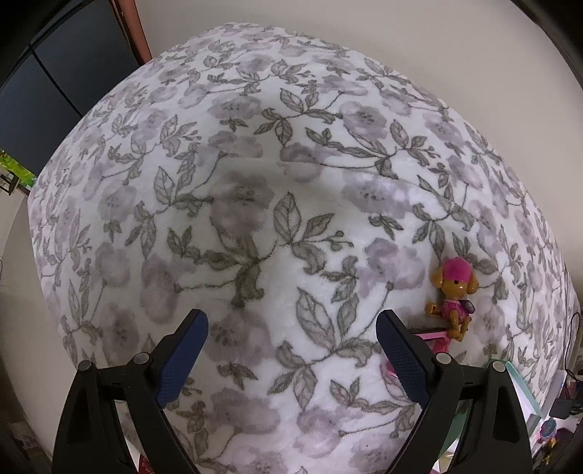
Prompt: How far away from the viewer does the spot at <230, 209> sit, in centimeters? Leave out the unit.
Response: 20.9

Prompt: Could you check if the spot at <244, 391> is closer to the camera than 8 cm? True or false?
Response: false

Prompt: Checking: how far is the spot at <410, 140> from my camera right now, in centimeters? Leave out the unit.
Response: 23.6

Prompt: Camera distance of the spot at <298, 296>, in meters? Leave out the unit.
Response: 0.191

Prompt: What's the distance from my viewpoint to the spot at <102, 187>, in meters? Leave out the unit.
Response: 0.219

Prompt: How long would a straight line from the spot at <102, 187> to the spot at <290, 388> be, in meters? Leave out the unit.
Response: 0.337

